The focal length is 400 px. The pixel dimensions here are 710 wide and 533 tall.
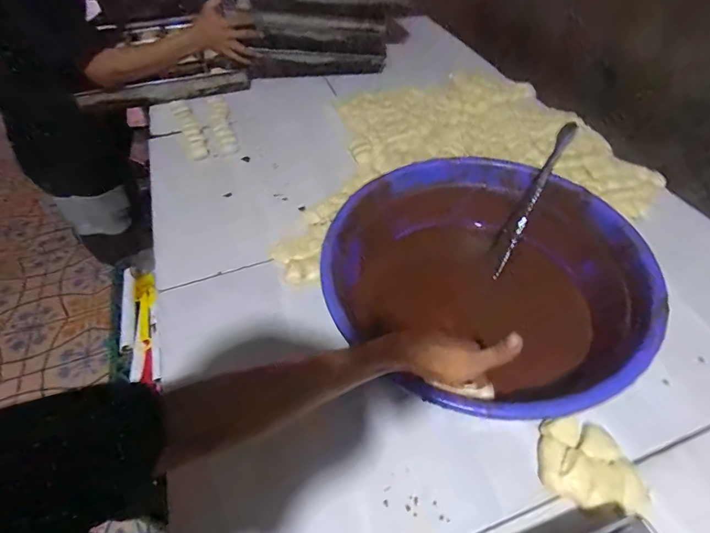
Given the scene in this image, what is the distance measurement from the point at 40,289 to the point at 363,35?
183.1 cm

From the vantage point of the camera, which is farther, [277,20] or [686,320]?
[277,20]

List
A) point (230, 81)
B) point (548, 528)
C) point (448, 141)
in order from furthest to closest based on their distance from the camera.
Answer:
point (230, 81) > point (448, 141) > point (548, 528)

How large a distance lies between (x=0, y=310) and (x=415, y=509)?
7.117 ft

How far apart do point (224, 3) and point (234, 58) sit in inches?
5.17

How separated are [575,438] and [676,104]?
89.7 centimetres

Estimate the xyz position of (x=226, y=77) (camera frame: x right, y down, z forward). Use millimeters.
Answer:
(-364, -536, 1148)

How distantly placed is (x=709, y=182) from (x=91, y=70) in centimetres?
152.8

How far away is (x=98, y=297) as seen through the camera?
6.113 ft

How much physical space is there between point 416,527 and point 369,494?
0.214 ft

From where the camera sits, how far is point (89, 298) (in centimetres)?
187.5

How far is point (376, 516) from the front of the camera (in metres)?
0.484

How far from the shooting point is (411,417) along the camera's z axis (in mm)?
535

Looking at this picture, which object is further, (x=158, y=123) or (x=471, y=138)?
(x=158, y=123)

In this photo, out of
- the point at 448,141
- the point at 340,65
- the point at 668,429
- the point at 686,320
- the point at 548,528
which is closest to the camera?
the point at 548,528

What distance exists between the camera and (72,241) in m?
1.952

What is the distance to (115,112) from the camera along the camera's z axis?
1142 mm

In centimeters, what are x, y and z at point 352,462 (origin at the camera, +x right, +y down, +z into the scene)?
(-0.3, 24.9, 51.4)

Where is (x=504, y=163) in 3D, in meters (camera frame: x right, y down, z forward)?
(0.243, -0.167, 0.659)

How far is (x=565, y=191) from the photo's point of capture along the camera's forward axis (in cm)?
61.2

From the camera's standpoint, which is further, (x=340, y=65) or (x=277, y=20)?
(x=340, y=65)

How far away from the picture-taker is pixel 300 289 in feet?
2.383

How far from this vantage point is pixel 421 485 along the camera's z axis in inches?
19.61
